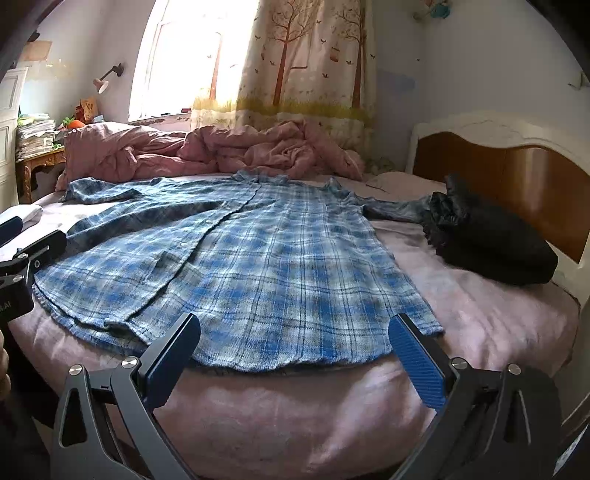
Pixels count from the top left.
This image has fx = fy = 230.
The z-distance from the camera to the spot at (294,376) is 139 millimeters.
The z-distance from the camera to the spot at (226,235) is 327 millimeters.
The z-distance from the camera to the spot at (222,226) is 370 millimeters.
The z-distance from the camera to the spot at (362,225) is 417 millimeters.
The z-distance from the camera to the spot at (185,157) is 833 millimeters.
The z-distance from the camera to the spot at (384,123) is 1317 millimeters.
